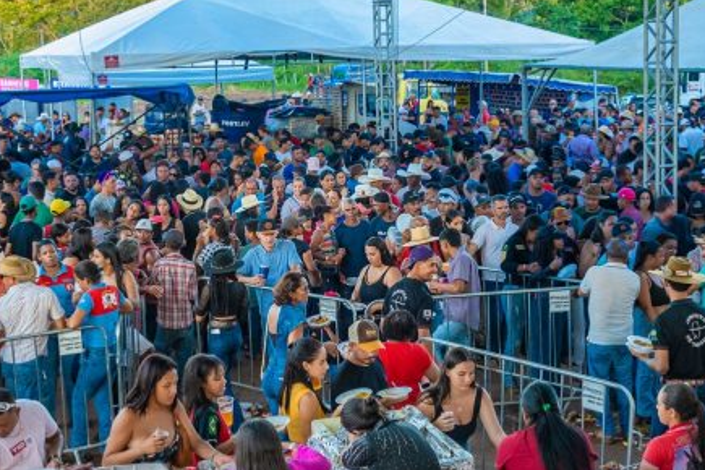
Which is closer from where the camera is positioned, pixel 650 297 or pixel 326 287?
pixel 650 297

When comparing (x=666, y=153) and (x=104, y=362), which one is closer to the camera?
(x=104, y=362)

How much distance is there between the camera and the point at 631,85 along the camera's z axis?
49722 mm

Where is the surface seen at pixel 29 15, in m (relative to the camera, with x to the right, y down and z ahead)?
(-15.47, -10.54, 56.29)

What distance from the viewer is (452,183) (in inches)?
513

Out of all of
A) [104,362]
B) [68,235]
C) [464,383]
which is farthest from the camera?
[68,235]

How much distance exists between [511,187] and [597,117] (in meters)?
14.4

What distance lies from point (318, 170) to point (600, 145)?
21.1 feet

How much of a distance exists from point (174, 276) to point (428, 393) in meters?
3.19

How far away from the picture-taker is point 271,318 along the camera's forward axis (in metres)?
8.23

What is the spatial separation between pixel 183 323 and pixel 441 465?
4136 millimetres

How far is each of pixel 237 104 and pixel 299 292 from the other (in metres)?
17.8

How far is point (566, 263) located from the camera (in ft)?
32.5

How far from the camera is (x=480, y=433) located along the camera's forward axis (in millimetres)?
8917

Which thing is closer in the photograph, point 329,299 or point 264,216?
point 329,299

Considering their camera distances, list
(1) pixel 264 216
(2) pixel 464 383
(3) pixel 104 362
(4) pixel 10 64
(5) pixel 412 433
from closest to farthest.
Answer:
(5) pixel 412 433
(2) pixel 464 383
(3) pixel 104 362
(1) pixel 264 216
(4) pixel 10 64

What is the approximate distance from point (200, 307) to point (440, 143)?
11861 mm

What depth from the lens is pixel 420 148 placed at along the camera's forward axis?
18.8m

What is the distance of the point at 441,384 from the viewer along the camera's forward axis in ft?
19.8

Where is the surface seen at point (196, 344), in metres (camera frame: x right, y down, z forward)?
(-1.25, 0.88, 9.48)

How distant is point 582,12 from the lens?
156 ft

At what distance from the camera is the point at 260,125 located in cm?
2432

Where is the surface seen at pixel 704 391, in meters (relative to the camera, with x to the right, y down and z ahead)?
(2.25, 1.00, 7.60)
